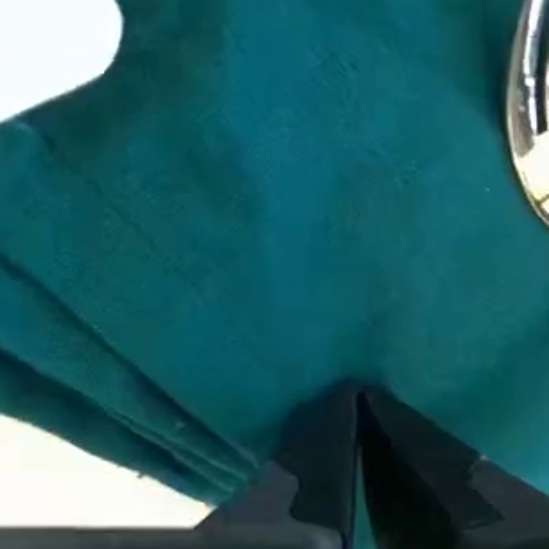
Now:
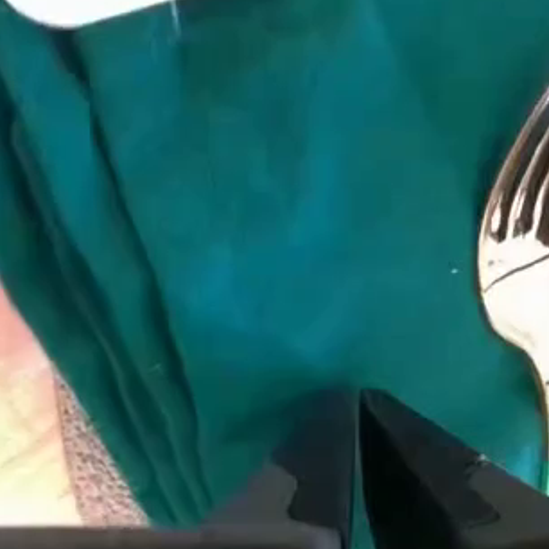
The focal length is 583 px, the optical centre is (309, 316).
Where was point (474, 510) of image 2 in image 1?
on the gripper
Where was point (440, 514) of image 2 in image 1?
on the gripper
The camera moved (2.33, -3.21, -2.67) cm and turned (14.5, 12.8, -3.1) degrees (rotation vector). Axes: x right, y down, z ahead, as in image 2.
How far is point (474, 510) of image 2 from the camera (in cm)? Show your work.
In image 1: it moves with the camera, so can't triangulate
Depth ≈ 6.2 cm
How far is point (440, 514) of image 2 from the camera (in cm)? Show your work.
In image 1: it moves with the camera, so can't triangulate
Depth ≈ 6.2 cm
